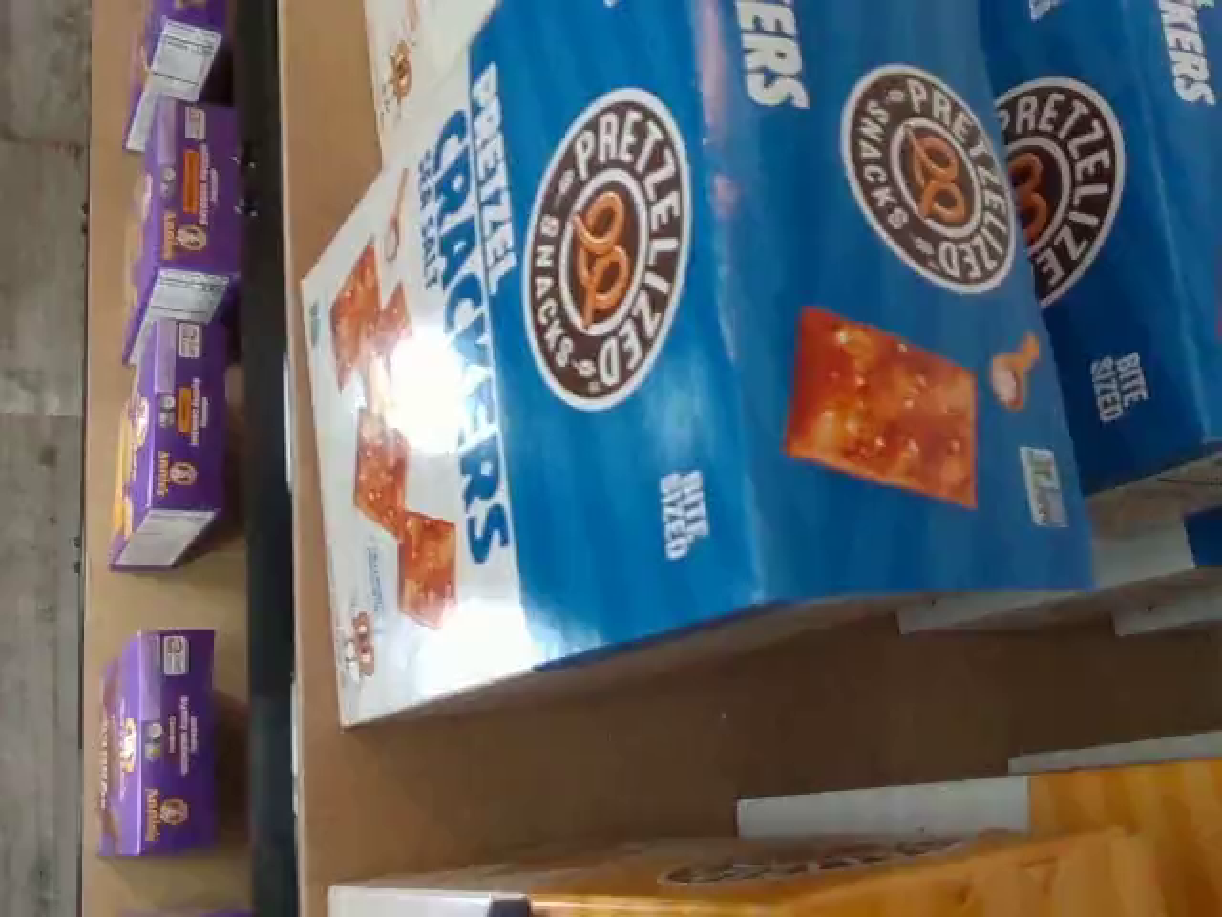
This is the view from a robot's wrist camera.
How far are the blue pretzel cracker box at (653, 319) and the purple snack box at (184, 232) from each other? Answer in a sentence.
A string stretched from the blue pretzel cracker box at (653, 319) to the purple snack box at (184, 232) would measure 726 mm.
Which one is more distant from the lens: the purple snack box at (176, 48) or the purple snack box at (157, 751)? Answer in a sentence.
Between the purple snack box at (157, 751) and the purple snack box at (176, 48), the one that lies farther from the camera is the purple snack box at (176, 48).
